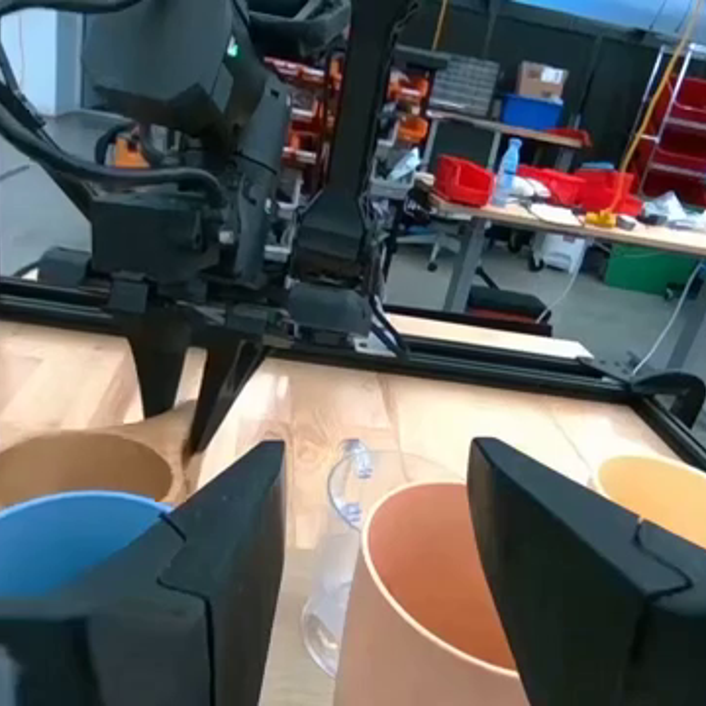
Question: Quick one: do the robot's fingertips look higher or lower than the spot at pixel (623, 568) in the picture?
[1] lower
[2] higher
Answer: [2] higher

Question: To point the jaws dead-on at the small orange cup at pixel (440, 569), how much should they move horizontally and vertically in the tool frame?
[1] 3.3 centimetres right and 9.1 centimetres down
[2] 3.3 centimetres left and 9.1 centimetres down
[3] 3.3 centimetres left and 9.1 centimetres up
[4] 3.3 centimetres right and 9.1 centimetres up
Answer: [1] 3.3 centimetres right and 9.1 centimetres down

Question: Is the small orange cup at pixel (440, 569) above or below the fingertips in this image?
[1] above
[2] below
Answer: [2] below

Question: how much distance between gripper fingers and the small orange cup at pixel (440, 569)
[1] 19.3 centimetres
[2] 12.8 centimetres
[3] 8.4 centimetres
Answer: [2] 12.8 centimetres

